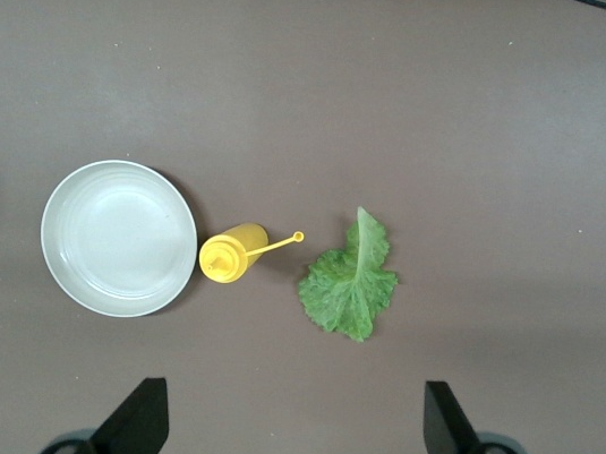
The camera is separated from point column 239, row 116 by 553 mm.
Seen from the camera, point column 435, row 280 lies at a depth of 555 mm.
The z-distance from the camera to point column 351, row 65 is 534 mm.
